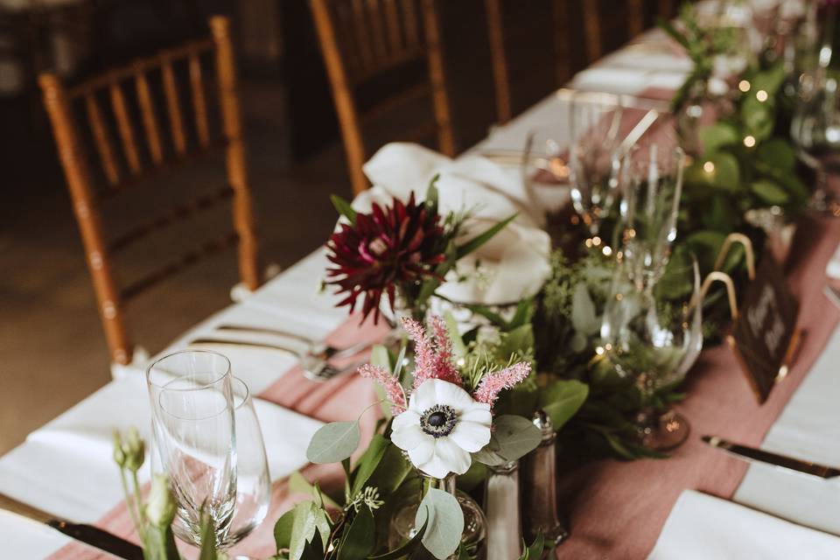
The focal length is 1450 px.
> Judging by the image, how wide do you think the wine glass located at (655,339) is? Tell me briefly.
Close to 0.09 meters.
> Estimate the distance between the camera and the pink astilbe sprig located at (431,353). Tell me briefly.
Roughly 1.03 meters from the viewpoint.
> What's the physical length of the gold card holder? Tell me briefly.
Probably 0.16 meters.
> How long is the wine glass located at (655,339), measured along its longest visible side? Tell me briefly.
About 0.16 meters, I think.
